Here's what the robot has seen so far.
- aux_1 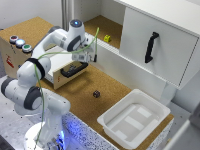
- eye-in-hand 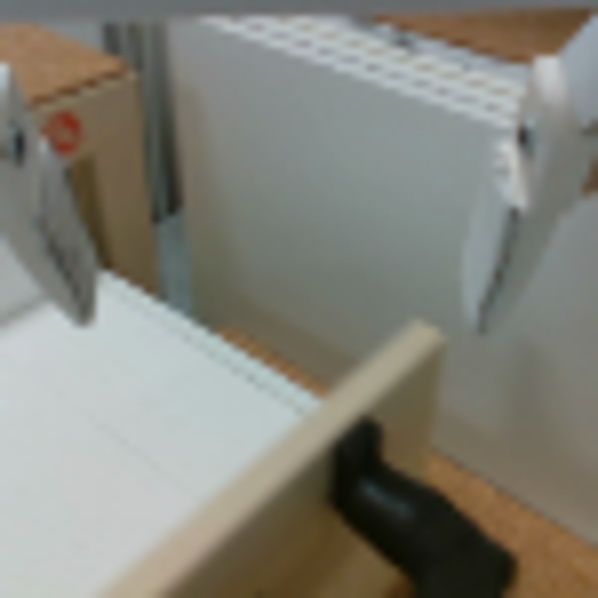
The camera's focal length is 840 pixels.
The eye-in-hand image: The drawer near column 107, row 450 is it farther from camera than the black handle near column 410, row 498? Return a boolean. True
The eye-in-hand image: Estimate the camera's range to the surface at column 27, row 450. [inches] 15.9 inches.
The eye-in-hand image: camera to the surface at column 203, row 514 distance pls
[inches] 11.9 inches.
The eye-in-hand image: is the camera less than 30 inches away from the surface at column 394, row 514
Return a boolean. True
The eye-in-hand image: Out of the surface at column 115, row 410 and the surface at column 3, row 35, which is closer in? The surface at column 115, row 410.
